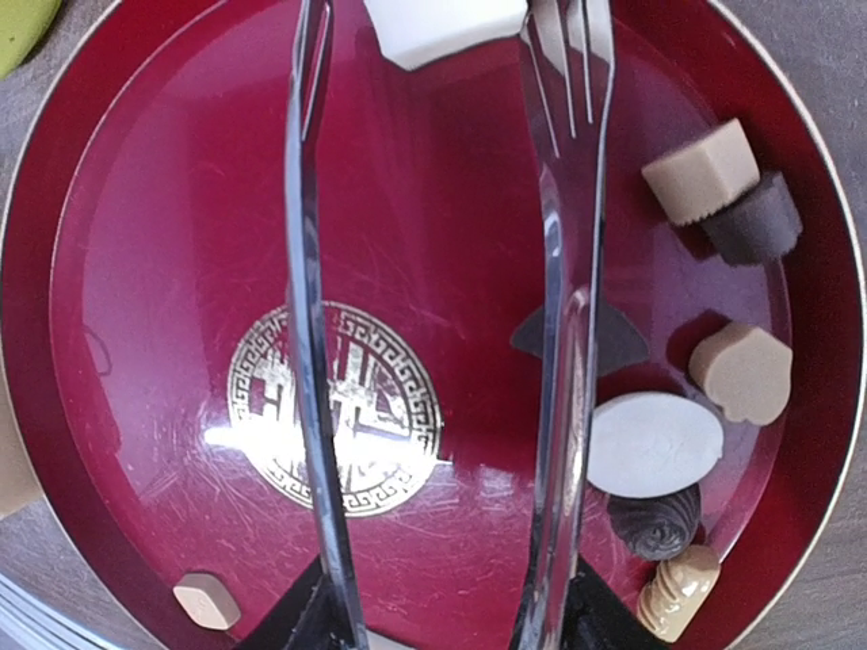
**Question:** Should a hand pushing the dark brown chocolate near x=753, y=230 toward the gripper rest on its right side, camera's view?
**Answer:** yes

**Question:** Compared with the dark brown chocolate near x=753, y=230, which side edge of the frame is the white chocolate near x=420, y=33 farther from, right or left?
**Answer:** right

